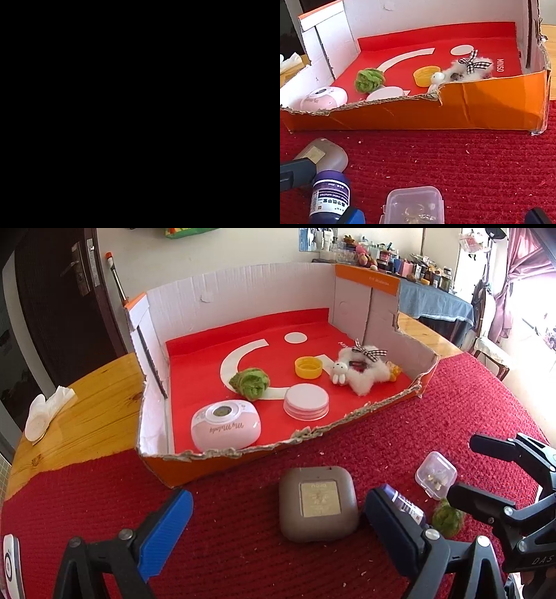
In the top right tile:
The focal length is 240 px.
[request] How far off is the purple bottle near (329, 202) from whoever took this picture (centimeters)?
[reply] It's roughly 13.1 centimeters from the lens.
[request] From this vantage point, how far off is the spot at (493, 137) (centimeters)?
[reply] Close to 17.4 centimeters.
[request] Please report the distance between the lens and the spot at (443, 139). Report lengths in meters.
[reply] I'd estimate 0.186 meters.
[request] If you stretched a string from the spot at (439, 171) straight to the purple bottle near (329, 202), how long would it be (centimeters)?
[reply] 7.7 centimeters
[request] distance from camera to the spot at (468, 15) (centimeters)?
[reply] It's roughly 31.8 centimeters from the lens.
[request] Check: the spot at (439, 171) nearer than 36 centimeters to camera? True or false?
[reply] true
